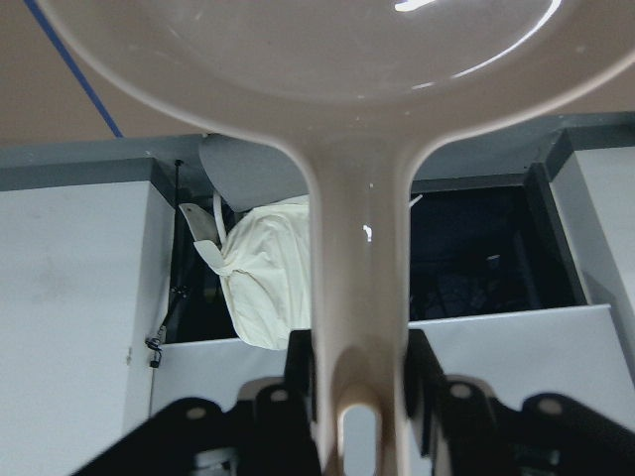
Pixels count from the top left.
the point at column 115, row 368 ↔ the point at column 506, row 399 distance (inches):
45.2
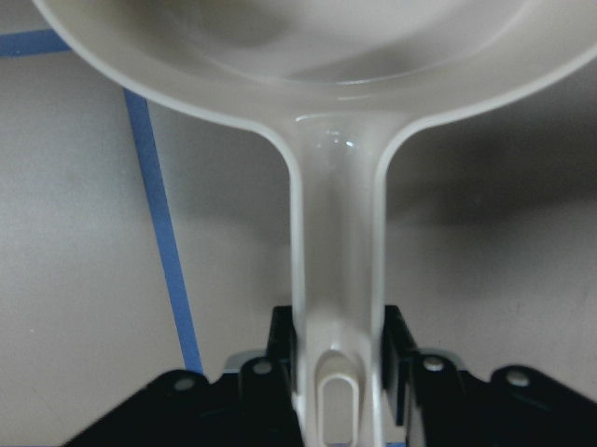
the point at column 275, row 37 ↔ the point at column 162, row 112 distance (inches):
2.5
